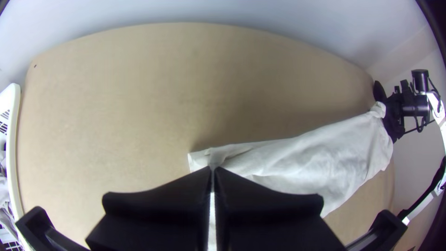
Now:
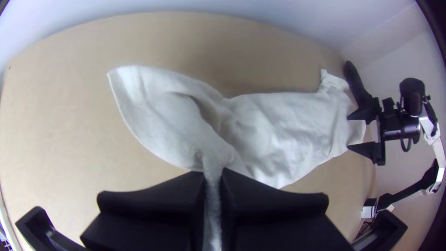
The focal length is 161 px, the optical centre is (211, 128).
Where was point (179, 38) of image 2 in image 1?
[247, 60]
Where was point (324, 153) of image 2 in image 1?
[362, 178]
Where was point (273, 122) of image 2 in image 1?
[333, 155]
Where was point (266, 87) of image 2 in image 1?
[322, 116]
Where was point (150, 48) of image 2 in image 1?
[221, 69]
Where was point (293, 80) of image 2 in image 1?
[340, 107]
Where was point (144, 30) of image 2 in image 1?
[210, 46]
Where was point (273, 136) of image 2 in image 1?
[332, 168]
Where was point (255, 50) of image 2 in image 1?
[311, 77]
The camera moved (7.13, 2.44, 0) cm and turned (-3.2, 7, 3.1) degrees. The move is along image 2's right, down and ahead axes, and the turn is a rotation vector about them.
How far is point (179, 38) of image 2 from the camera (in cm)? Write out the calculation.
Match in image 1: (247, 60)
Lens distortion: too large to triangulate
Estimated depth ~ 21.7 cm
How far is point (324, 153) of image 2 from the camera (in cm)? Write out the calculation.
Match in image 1: (362, 178)
Lens distortion: too large to triangulate
Estimated depth ~ 24.1 cm
